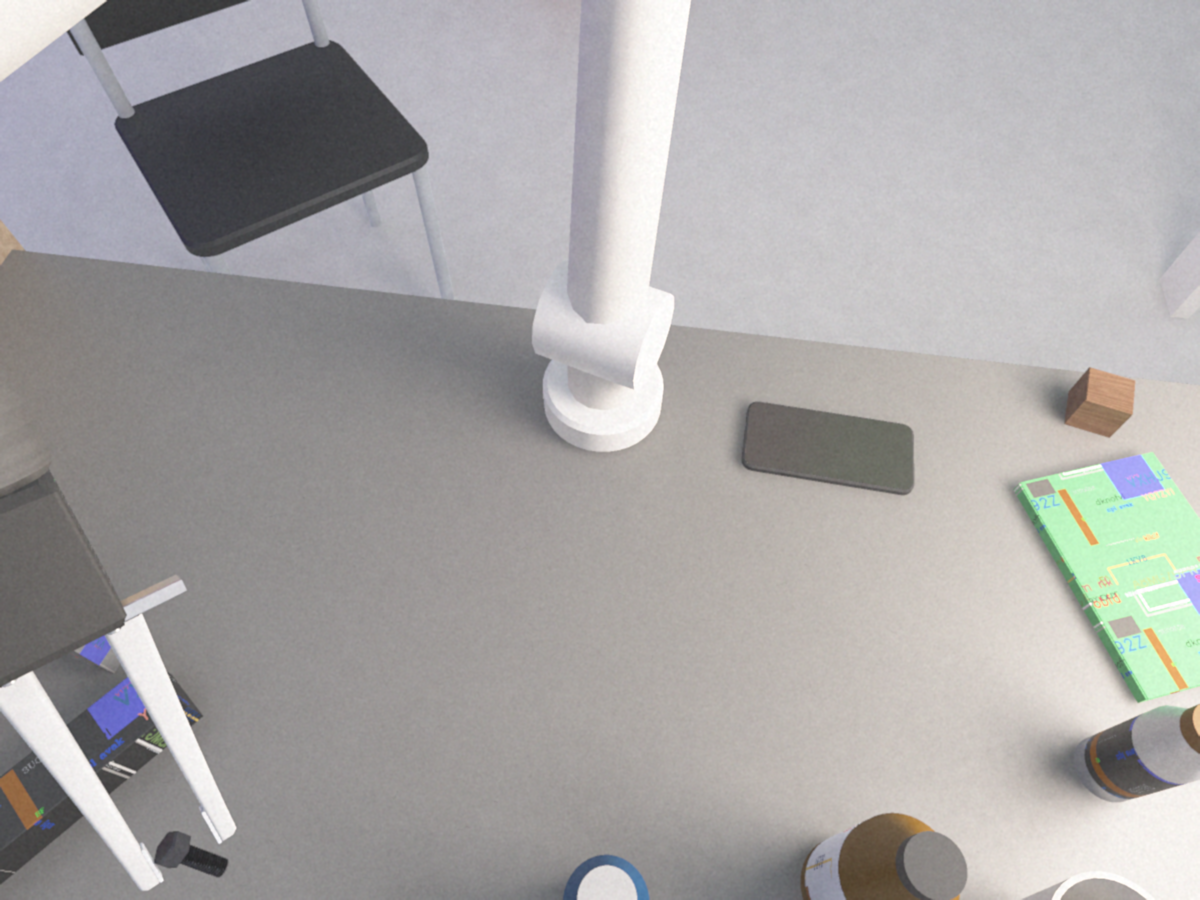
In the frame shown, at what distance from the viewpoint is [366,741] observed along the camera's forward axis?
0.578 m

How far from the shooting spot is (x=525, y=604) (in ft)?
2.072

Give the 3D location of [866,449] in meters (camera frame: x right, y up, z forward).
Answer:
(0.226, 0.000, 0.697)

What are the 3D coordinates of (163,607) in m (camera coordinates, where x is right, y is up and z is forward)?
(-0.334, -0.121, 0.629)

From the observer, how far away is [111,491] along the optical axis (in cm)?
68.1

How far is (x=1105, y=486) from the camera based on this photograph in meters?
0.675

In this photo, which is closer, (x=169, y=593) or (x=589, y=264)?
(x=169, y=593)

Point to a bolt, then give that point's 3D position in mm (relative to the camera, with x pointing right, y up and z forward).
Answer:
(188, 855), at (-171, -169, 341)

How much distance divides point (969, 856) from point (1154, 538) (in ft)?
0.982

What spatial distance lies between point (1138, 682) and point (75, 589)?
2.159ft

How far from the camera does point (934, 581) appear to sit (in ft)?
2.111

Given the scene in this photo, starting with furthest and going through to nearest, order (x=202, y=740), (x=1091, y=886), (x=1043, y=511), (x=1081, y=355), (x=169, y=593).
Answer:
(x=1081, y=355) > (x=1043, y=511) > (x=202, y=740) > (x=1091, y=886) > (x=169, y=593)

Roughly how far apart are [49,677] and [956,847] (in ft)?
2.003

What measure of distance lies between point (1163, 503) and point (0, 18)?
784mm

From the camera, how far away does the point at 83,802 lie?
31.6 centimetres

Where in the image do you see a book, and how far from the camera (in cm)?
(1128, 565), 63.9 cm

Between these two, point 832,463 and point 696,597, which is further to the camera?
point 832,463

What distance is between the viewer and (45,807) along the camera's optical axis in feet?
1.706

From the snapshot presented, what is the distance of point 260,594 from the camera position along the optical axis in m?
0.635
